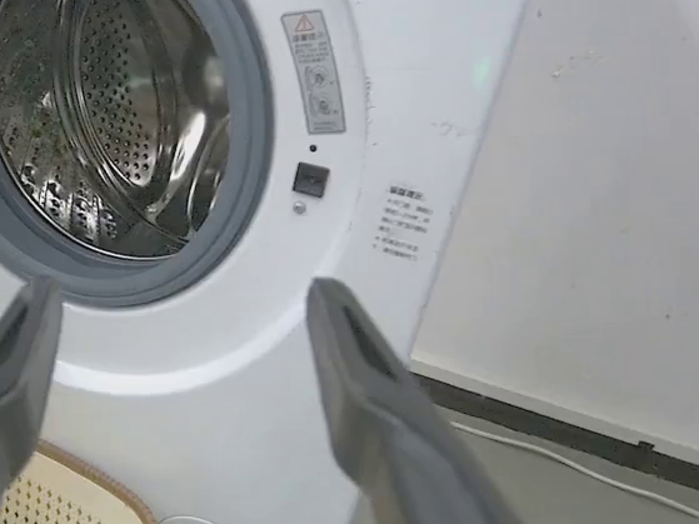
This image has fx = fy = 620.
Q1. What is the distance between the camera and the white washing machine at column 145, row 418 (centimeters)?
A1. 53.2 cm.

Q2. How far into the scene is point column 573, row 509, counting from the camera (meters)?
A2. 0.963 m.

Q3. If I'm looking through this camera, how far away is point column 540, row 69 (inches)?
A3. 35.3 in.

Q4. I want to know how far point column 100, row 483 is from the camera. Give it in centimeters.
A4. 55.6 cm.

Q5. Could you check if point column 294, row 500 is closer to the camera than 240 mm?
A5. No.

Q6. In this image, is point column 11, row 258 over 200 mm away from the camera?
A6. Yes.

